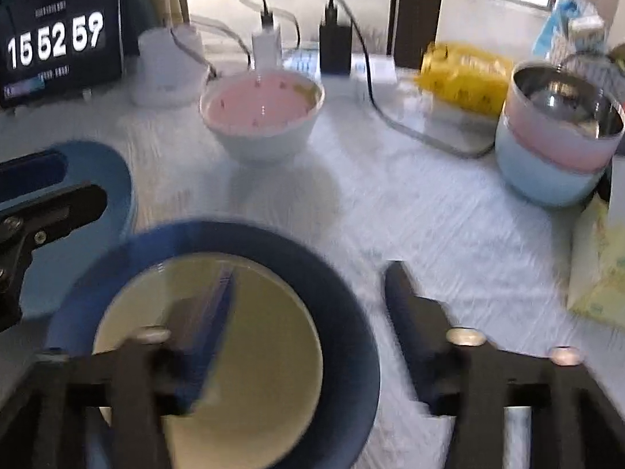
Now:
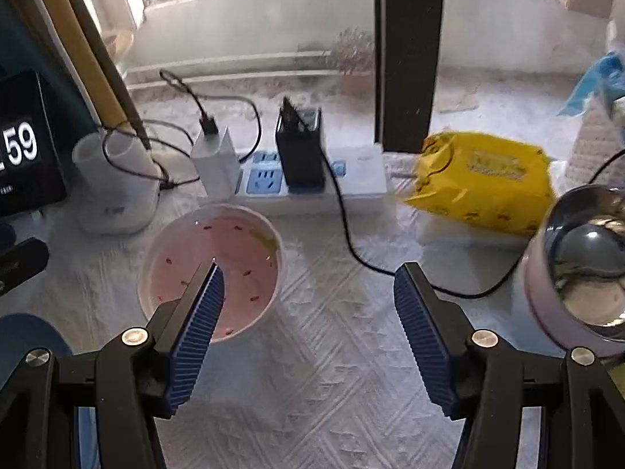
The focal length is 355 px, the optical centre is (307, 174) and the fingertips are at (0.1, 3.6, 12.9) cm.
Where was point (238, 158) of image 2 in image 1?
[282, 51]
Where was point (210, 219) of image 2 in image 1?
[260, 76]
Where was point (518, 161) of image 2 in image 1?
[498, 63]
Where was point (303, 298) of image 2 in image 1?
[329, 143]
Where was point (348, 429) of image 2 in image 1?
[367, 234]
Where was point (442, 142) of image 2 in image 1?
[440, 47]
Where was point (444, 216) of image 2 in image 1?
[441, 97]
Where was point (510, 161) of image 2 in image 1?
[491, 63]
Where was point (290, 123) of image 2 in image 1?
[331, 18]
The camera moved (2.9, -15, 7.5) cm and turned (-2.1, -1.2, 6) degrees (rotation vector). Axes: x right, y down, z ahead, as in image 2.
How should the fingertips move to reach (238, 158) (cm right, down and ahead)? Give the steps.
Same point in image 1: (282, 51)
Lens distortion: small
Without the rotation = (282, 51) rotated by (2.1, 1.2, -6) degrees = (276, 39)
Shift in y = 39 - 158 = -119 px
Pixels from centre = 39 - 174 = -135 px
Depth = (focal length * move down - pixels from centre * move ahead) / shift = (355 * (-15) - (-135) * 7.5) / (-119) = (-5325 - (-1012.5)) / (-119) = -4312.5 / (-119) = 36.2 cm
Right of the camera: about -7.2 cm
Down from the camera: about -1.6 cm
From the fingertips = (right, down, depth) - fingertips = (-7.2, -1.6, 36.2) - (0.1, 3.6, 12.9) = (-7.3, -5.2, 23.3) cm
Between the fingers? no
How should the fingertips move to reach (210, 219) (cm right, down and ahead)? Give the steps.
Same point in image 1: (260, 76)
Lens distortion: small
Without the rotation = (260, 76) rotated by (2.1, 1.2, -6) degrees = (256, 67)
Shift in y = 67 - 219 = -152 px
Pixels from centre = 67 - 174 = -107 px
Depth = (focal length * move down - pixels from centre * move ahead) / shift = (355 * (-15) - (-107) * 7.5) / (-152) = (-5325 - (-802.5)) / (-152) = -4522.5 / (-152) = 29.8 cm
Right of the camera: about -8.4 cm
Down from the camera: about 3.9 cm
From the fingertips = (right, down, depth) - fingertips = (-8.4, 3.9, 29.8) - (0.1, 3.6, 12.9) = (-8.5, 0.3, 16.9) cm
Between the fingers? no
